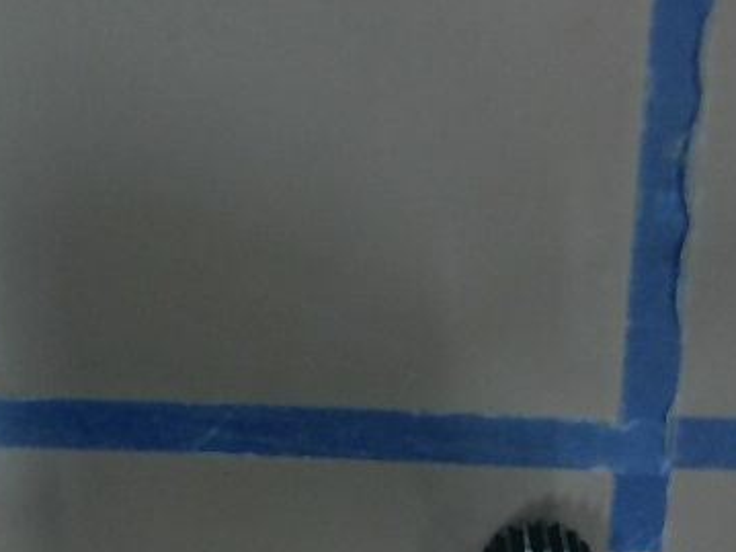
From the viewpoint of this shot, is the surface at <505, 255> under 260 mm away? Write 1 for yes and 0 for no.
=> 1
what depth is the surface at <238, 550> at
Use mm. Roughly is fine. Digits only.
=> 180
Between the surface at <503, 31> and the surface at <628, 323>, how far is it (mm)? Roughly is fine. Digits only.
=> 54
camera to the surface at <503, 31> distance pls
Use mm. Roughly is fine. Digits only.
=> 154
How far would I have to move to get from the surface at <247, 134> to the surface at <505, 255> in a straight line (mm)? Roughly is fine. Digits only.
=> 49
